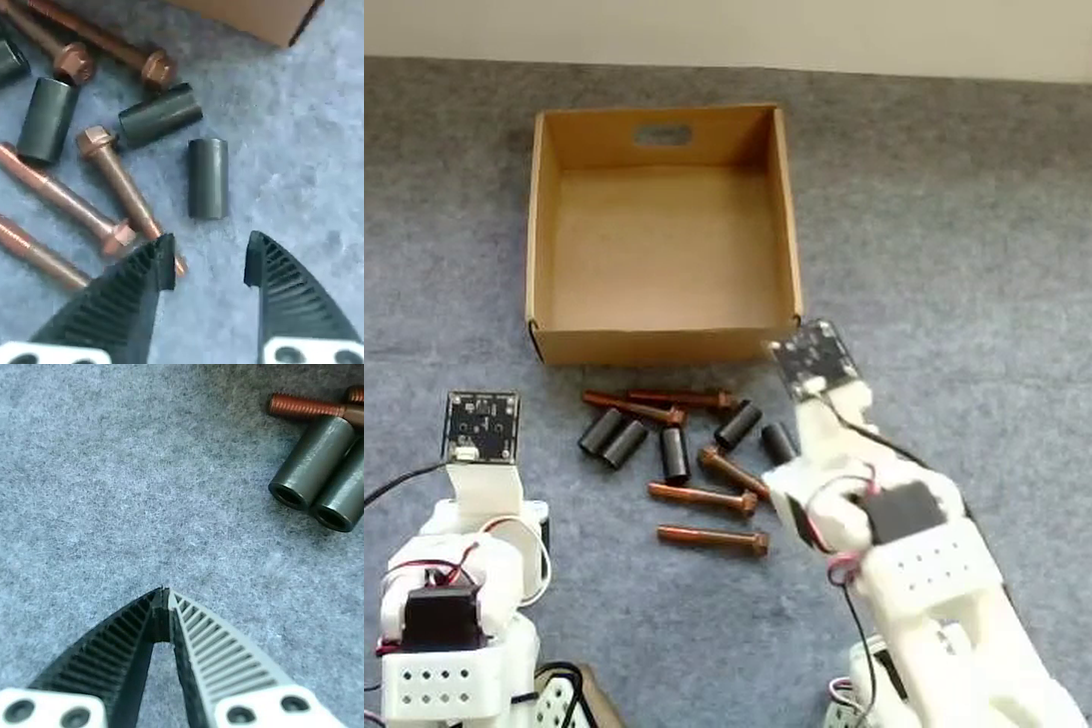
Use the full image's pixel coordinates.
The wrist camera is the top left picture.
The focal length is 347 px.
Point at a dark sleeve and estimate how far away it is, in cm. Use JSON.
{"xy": [208, 179], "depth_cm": 15.5}
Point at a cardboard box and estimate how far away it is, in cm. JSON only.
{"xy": [237, 8], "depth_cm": 15.3}
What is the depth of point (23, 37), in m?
0.163
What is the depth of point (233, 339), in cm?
15.9
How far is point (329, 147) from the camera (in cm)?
16.4
